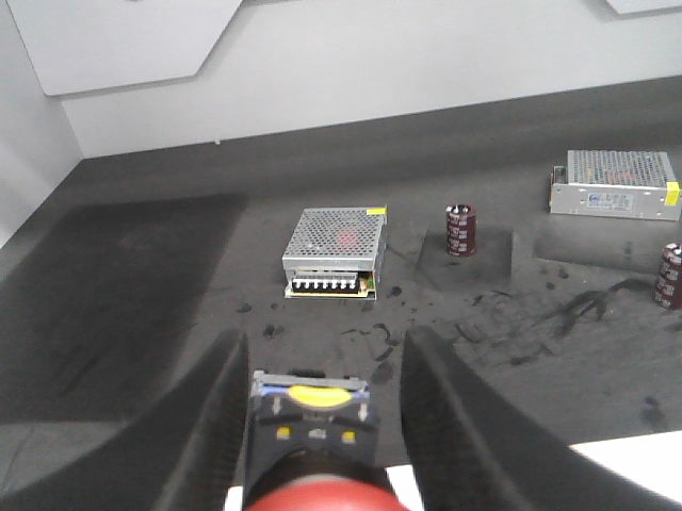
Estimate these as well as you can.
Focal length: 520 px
Prompt: Camera distance of pixel <581, 42>? I need it in mm. Return JSON.
Response: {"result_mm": 938}

Prompt: Camera distance of pixel <437, 77>? I need it in mm. Return JSON.
Response: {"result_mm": 961}

Prompt: Camera distance of pixel <222, 328>? I need it in mm. Return JSON.
Response: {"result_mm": 521}

Prompt: Camera distance of pixel <108, 456>? I need it in mm. Return JSON.
Response: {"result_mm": 70}

Prompt: Camera distance of pixel <106, 128>? I need it in mm. Return JSON.
Response: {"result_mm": 988}

Prompt: Camera distance of pixel <447, 29>? I need it in mm. Return JSON.
Response: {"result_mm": 916}

Prompt: i need the depth for pixel <492, 36>
I need it in mm. Return JSON.
Response: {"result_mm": 926}

